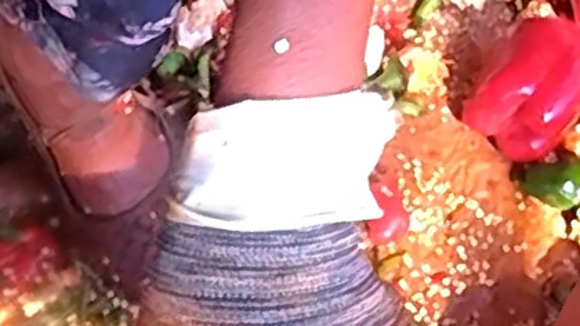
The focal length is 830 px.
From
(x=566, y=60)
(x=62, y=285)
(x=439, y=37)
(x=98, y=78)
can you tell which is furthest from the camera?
(x=439, y=37)

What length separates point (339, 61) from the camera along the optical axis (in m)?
0.277

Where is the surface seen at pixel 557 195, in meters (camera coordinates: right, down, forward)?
(0.167, 0.020, 0.526)

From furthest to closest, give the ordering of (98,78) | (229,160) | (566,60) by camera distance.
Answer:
1. (566,60)
2. (98,78)
3. (229,160)

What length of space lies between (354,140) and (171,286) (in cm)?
7.6

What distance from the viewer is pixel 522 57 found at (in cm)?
51.6

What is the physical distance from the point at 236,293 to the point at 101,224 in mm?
226

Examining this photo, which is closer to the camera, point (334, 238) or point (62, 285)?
point (334, 238)

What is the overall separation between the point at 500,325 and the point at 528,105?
5.24 inches

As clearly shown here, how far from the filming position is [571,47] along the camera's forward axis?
528 mm

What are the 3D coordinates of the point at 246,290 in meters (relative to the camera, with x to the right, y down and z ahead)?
(-0.013, 0.039, 0.258)

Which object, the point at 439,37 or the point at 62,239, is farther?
the point at 439,37

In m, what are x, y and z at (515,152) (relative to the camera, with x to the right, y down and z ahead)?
(0.145, -0.007, 0.538)

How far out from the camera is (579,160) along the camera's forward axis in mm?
519

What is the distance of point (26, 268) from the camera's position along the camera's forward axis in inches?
18.30

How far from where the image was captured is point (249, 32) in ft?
0.908

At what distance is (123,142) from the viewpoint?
1.528 feet

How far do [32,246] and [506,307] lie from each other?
280mm

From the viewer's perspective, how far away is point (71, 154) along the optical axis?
452 millimetres

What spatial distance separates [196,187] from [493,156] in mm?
335

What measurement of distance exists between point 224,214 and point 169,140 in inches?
9.66

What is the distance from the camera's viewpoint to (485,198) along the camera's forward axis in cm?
54.2
